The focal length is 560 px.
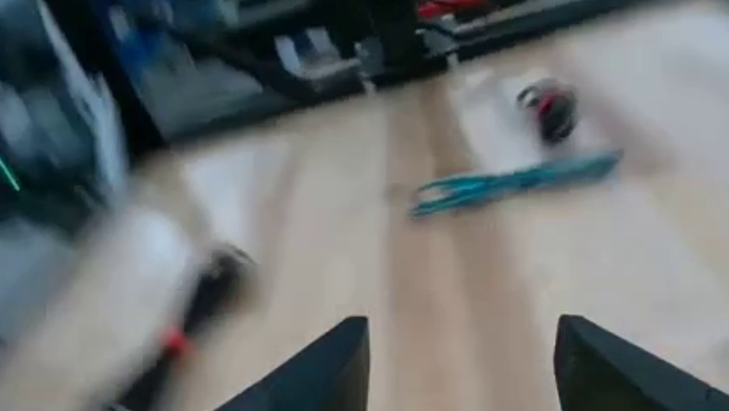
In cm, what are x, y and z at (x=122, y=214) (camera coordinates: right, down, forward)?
(-27.7, 1.1, 65.9)

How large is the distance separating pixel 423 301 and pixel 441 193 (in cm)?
12.5

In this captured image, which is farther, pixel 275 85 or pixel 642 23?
pixel 275 85

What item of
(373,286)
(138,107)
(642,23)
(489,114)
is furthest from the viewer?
(138,107)

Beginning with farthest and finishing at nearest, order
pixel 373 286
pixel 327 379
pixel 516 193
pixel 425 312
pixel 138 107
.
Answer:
pixel 138 107 → pixel 516 193 → pixel 373 286 → pixel 425 312 → pixel 327 379

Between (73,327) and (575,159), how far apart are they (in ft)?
1.376

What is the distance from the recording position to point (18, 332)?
48.3cm

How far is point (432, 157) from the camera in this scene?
51.7 centimetres

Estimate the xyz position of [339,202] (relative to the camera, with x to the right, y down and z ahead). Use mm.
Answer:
(-21, -2, 497)

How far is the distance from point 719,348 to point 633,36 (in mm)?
488

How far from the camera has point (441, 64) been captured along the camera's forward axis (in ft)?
2.388

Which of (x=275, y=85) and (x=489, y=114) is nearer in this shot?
(x=489, y=114)

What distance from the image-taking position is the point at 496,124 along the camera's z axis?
0.538 m

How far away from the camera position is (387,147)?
572 millimetres

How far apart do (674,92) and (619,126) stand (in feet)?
0.239

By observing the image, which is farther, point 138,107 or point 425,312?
point 138,107

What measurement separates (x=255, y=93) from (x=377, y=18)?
0.237m

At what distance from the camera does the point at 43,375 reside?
408 millimetres

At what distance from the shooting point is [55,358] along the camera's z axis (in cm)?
42.5

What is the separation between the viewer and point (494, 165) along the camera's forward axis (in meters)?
0.465

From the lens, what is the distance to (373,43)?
0.778m

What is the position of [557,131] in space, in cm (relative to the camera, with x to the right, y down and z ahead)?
(15.9, -6.1, 44.9)

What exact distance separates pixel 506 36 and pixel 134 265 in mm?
523
